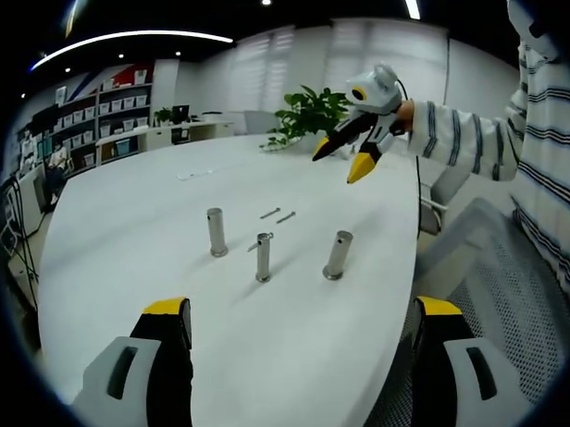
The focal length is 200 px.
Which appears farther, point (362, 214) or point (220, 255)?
point (362, 214)

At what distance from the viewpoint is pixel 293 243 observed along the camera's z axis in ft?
0.993

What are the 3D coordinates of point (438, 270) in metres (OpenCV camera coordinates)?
(0.261, 0.098, 0.250)

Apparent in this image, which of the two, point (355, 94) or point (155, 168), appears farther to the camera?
point (155, 168)

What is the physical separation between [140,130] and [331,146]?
325.1 centimetres

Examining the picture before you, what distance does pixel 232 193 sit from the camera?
1.451ft

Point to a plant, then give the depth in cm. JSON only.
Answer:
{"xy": [309, 115], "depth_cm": 87.2}

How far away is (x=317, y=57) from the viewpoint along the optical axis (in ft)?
7.369

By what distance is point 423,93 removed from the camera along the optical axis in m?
1.594

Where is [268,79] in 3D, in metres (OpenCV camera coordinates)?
(-0.329, -2.383, 2.909)

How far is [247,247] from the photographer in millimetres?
282

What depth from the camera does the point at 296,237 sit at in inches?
12.56

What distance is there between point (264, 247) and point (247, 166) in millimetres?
493

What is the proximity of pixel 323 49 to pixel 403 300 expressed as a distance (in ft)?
10.679

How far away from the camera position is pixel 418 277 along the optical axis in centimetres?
28.6

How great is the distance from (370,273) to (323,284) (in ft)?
0.255

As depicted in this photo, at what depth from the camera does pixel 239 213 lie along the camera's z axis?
36.9 centimetres

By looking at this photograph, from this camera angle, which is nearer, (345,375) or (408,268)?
(345,375)
